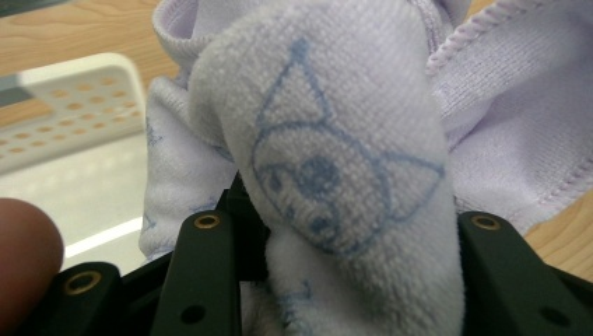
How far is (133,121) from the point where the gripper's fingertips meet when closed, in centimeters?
20.2

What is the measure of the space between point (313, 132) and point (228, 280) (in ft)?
0.111

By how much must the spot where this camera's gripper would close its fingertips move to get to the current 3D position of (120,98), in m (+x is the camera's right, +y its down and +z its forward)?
(-0.138, -0.058, 0.107)

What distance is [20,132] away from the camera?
213 millimetres

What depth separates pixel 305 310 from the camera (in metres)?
0.068

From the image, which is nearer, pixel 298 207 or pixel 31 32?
pixel 298 207

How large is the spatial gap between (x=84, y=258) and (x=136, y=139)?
102 mm

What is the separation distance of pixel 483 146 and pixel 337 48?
2.62 inches

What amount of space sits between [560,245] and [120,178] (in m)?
0.392

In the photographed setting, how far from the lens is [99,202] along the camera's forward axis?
244 mm

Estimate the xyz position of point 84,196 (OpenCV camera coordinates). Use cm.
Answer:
(-17.2, 2.3, 24.4)

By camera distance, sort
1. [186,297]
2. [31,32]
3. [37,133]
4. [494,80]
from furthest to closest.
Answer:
1. [31,32]
2. [37,133]
3. [494,80]
4. [186,297]

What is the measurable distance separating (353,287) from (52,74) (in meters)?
0.217

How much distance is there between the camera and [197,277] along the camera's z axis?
0.198ft

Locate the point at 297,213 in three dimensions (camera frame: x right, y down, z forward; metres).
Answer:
(0.000, 0.010, 0.065)

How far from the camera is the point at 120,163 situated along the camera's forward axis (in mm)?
253

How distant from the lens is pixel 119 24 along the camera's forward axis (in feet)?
0.932

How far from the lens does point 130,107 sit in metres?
0.233

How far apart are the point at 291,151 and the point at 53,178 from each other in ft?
0.883

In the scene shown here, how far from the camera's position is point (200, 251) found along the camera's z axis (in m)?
0.068

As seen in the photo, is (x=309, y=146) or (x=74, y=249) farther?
(x=74, y=249)

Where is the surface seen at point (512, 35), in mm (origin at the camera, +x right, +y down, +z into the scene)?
(55, -34, 77)

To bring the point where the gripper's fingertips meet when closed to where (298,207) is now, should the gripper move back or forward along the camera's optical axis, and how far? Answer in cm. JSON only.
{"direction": "back", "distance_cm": 4.9}

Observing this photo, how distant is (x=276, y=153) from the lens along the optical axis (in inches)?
2.52

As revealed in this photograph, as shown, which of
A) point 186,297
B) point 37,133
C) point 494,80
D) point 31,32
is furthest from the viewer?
point 31,32

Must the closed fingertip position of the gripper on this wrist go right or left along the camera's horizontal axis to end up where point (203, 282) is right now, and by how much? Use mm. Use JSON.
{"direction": "left", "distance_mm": 28}

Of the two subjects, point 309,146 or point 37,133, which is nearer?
point 309,146
